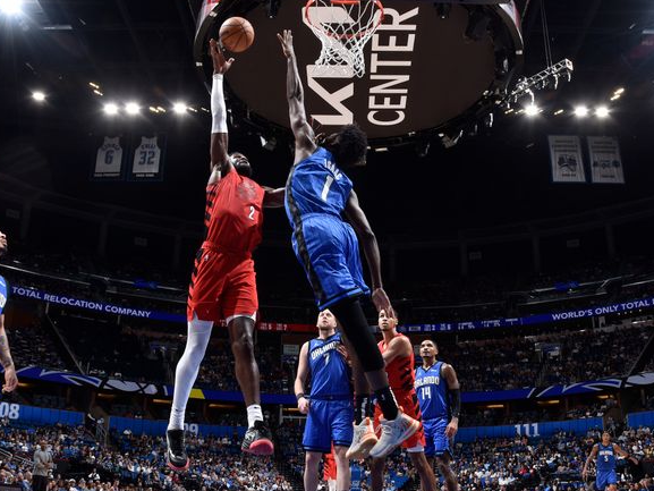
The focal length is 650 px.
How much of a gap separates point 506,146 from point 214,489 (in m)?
18.0

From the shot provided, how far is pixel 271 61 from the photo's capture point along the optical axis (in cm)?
1317

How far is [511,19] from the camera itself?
11.3 m

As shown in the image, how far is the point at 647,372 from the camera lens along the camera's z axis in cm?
2903

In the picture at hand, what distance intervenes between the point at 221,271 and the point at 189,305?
1.17ft

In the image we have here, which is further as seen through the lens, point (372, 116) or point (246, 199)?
point (372, 116)

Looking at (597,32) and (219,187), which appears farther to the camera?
(597,32)

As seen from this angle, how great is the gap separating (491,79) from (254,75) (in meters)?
4.91

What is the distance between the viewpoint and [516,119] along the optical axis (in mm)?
24888

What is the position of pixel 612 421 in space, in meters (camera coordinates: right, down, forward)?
(13.47, 8.30, 30.16)

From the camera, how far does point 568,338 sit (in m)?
35.4

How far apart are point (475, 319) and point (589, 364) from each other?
6.39 meters

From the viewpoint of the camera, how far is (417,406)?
26.5 ft

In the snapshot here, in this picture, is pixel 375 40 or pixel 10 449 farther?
pixel 10 449

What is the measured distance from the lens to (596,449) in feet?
45.9

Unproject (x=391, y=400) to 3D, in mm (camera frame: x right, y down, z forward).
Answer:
(411, 985, 4138)

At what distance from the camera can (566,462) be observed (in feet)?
80.9

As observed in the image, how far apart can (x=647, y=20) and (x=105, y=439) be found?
26.4 m

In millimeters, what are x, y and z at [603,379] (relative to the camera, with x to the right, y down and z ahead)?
(12960, 6274, 29963)

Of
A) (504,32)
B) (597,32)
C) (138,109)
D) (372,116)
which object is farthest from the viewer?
(138,109)

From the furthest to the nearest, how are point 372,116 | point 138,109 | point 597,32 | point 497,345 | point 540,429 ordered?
point 497,345 → point 540,429 → point 138,109 → point 597,32 → point 372,116

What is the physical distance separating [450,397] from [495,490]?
55.8 ft

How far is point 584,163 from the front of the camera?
972 inches
